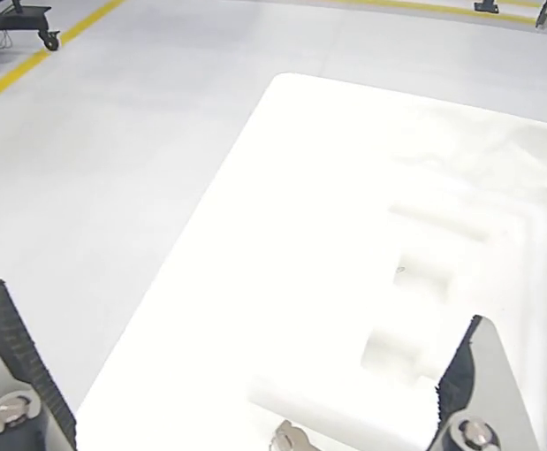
Point (365, 403) is at a depth of 28 cm.
The distance from the camera to point (208, 341) comes out to 34 cm.
Point (186, 391) has a depth from the camera of 31 cm.
Comparing point (42, 79) and point (204, 441), the more distant object is point (42, 79).
The z-distance from the camera to point (334, 380) is 29 cm.
The picture puts point (159, 179) at a depth of 154 cm.
